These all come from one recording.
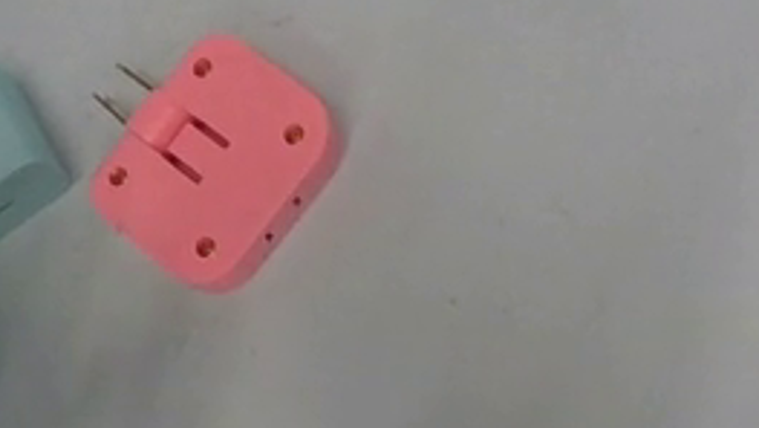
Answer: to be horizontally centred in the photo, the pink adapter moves right.
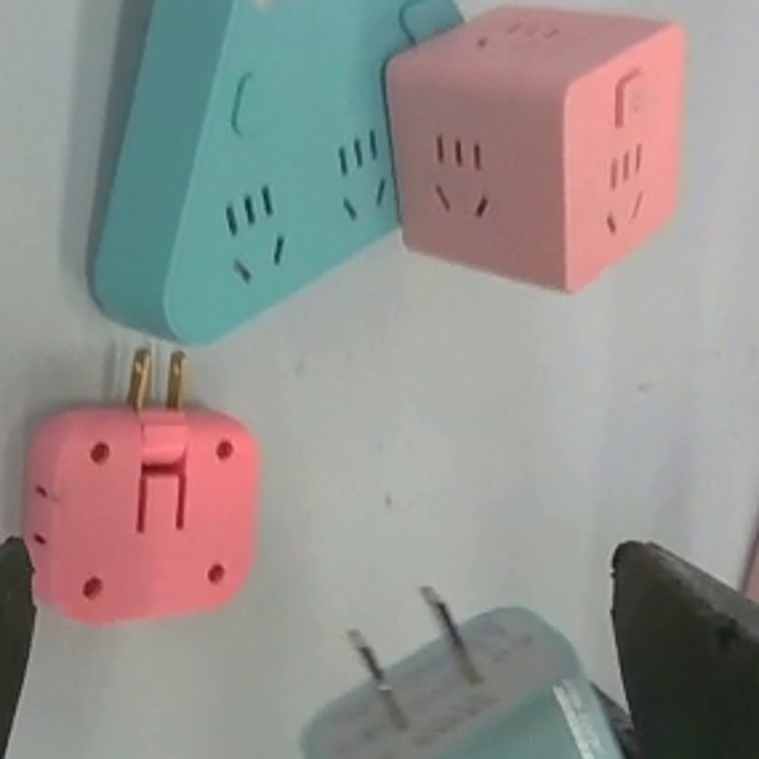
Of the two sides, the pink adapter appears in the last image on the right.
